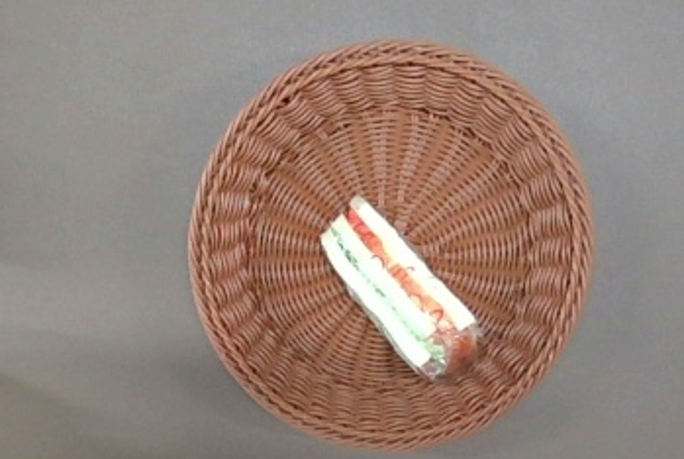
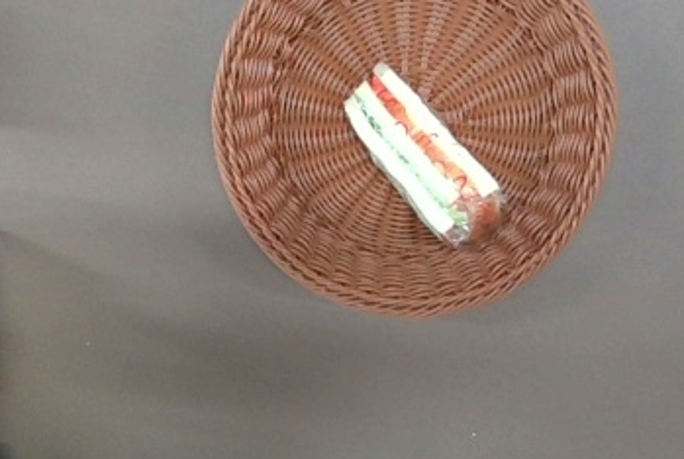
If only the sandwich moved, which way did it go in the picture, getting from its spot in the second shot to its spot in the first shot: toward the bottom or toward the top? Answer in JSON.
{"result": "toward the bottom"}
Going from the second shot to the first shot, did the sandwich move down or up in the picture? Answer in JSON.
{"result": "down"}
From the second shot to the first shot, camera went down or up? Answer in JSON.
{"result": "up"}
